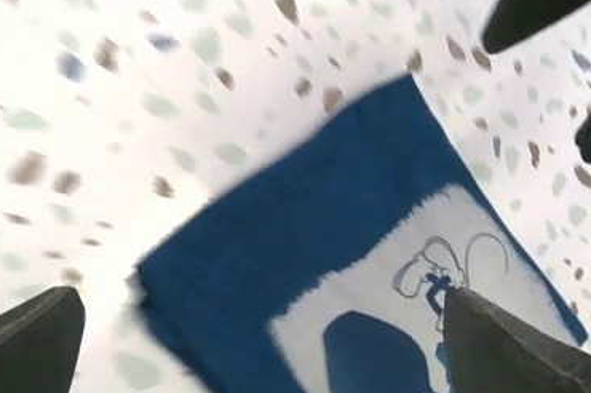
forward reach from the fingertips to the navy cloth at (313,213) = 15.3 cm
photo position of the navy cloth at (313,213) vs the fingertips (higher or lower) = higher
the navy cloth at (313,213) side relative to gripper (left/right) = right
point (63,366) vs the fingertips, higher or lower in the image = lower
